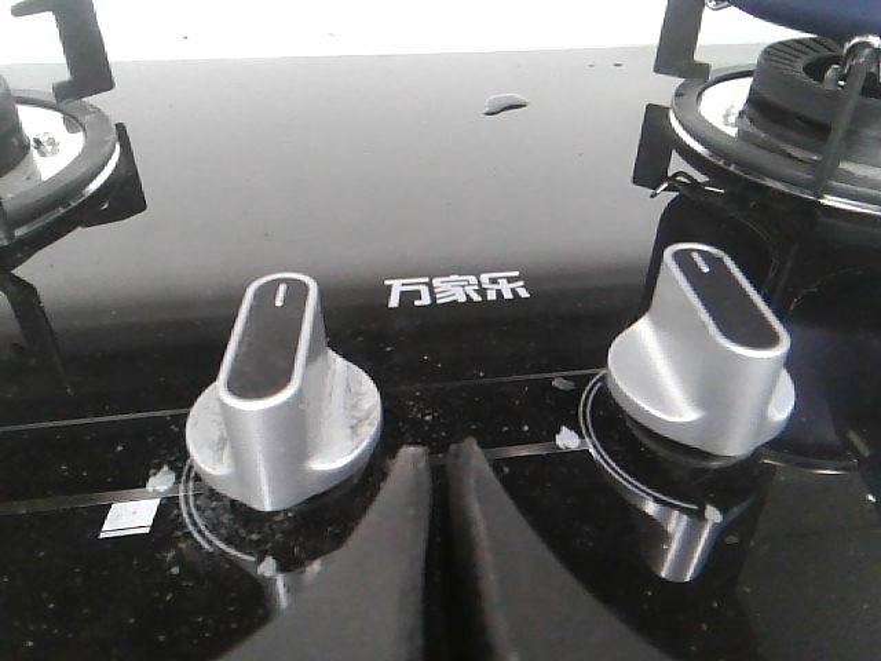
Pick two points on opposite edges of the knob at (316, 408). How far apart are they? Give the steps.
Real size ≈ 3.7 cm
Opposite edges: (221, 365), (377, 436)
Apparent size = √((377 − 221)² + (436 − 365)²) = 171 px
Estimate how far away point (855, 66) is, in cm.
24.9
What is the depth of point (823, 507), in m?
0.16
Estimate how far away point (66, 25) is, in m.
0.34
